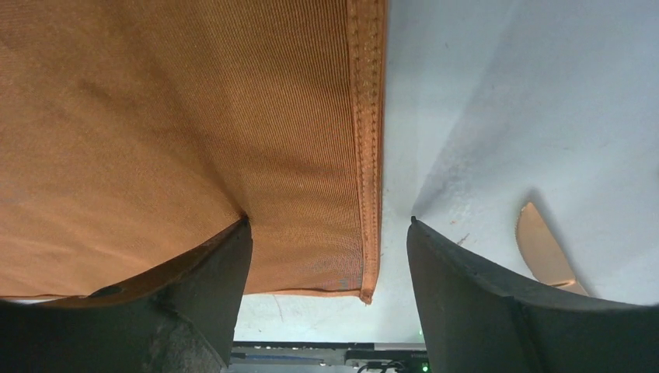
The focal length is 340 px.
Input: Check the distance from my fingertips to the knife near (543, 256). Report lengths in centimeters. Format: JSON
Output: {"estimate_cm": 12.2}
